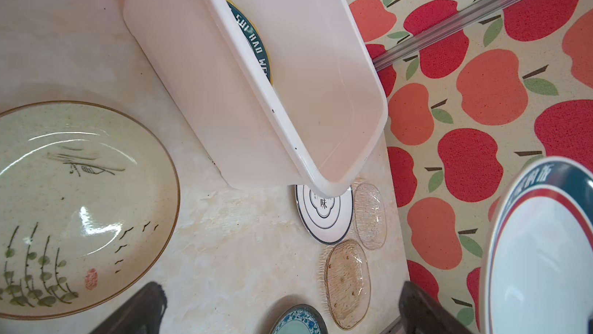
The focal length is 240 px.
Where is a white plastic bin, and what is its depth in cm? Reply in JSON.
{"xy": [201, 83], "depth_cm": 27.6}
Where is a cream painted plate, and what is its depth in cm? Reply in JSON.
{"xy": [50, 204], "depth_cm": 22.9}
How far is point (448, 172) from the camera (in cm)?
69.6
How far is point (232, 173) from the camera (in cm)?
34.2
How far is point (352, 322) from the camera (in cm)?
48.6
